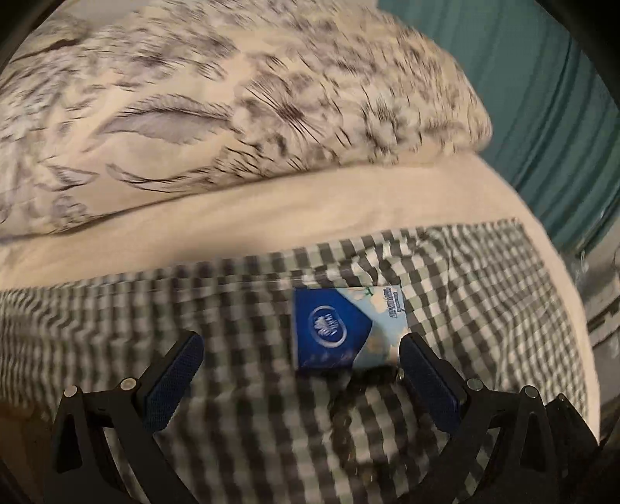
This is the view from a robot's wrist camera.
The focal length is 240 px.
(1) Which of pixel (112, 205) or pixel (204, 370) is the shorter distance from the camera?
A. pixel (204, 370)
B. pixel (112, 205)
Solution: A
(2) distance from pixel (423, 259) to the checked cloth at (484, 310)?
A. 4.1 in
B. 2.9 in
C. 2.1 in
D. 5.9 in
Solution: B
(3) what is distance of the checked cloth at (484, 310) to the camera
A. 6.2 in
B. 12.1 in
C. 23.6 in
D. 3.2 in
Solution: A
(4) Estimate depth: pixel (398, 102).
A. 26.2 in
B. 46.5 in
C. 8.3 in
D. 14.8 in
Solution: C
